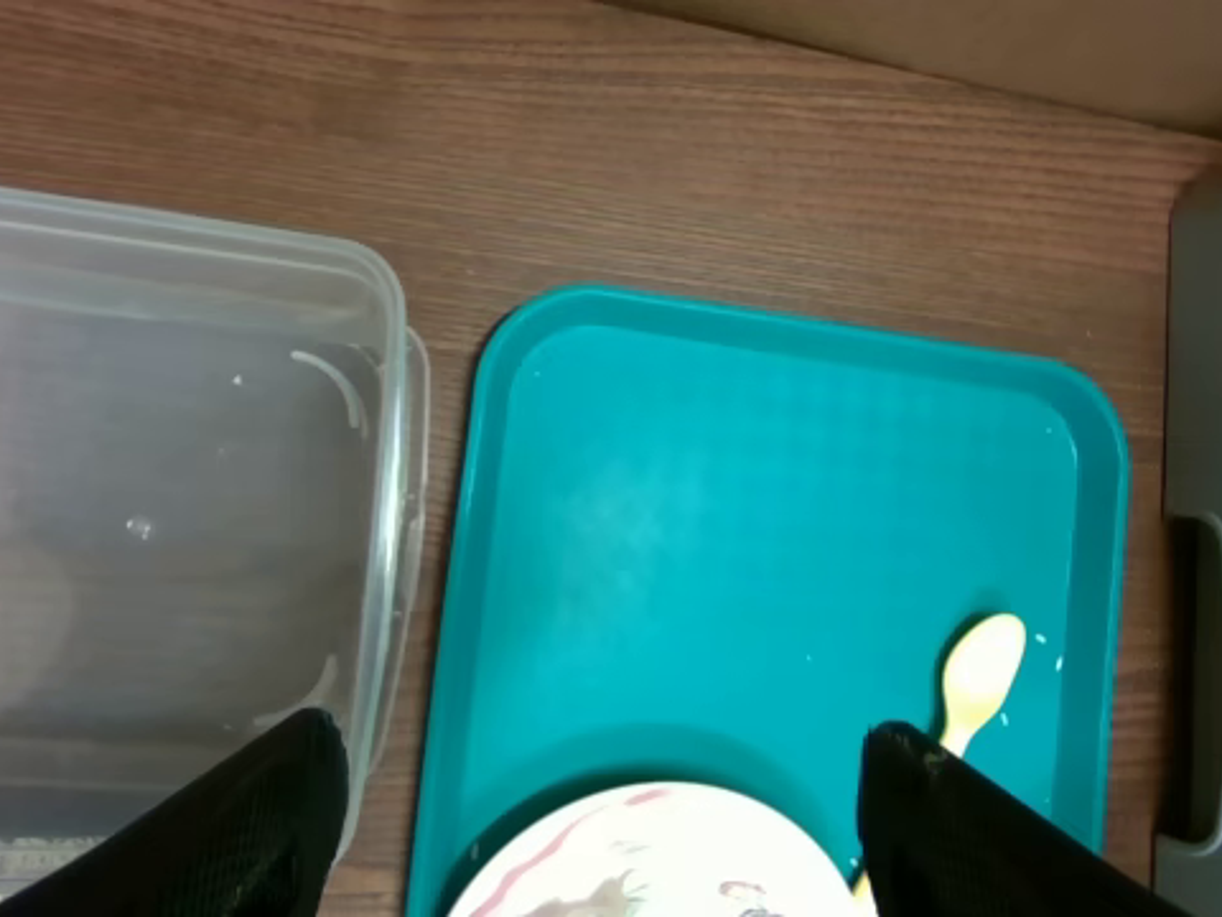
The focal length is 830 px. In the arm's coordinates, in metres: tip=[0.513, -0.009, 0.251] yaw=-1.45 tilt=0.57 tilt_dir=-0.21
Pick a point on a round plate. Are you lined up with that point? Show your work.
Round plate: at (658, 849)
Where the gripper would land: (480, 586)
Gap right in the image ≈ 0.071 m
Gap up in the image ≈ -0.103 m
Image right, in the arm's axes = (cos(yaw), sin(yaw)) = (cos(-1.45), sin(-1.45)) = (0.121, -0.993)
Image up, in the arm's axes = (-sin(yaw), cos(yaw)) = (0.993, 0.121)
Move = gap right × image right + gap up × image up = 0.071 × (0.121, -0.993) + (-0.103) × (0.993, 0.121) = (-0.094, -0.083) m
New position = tip + move = (0.513, -0.009) + (-0.094, -0.083) = (0.419, -0.092) m
Distance to move = √((-0.094)² + (-0.083)²) = 0.125 m
Lined up (within 0.02 m)? 0.125 ≥ 0.02, so no
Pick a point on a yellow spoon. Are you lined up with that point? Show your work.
Yellow spoon: at (986, 658)
Where the gripper would land: (480, 586)
Gap right in the image ≈ 0.225 m
Gap up in the image ≈ -0.033 m
Image right, in the arm's axes = (cos(yaw), sin(yaw)) = (cos(-1.45), sin(-1.45)) = (0.121, -0.993)
Image up, in the arm's axes = (-sin(yaw), cos(yaw)) = (0.993, 0.121)
Move = gap right × image right + gap up × image up = 0.225 × (0.121, -0.993) + (-0.033) × (0.993, 0.121) = (-0.006, -0.227) m
New position = tip + move = (0.513, -0.009) + (-0.006, -0.227) = (0.507, -0.236) m
Distance to move = √((-0.006)² + (-0.227)²) = 0.227 m
Lined up (within 0.02 m)? 0.227 ≥ 0.02, so no
